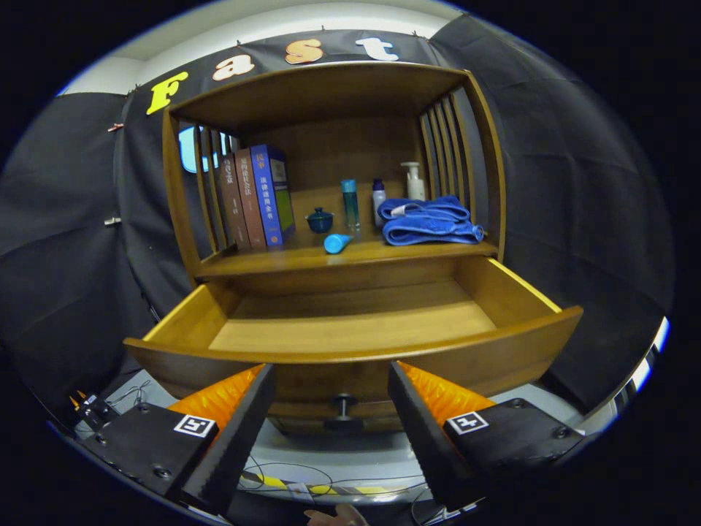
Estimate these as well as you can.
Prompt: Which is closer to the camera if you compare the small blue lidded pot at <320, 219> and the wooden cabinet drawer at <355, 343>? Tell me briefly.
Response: The wooden cabinet drawer is closer.

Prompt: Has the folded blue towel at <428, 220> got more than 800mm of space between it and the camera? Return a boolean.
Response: false

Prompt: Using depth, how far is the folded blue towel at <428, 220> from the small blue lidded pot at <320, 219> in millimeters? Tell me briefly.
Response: 268mm

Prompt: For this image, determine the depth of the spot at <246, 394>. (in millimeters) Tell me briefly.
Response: It's about 94mm away.

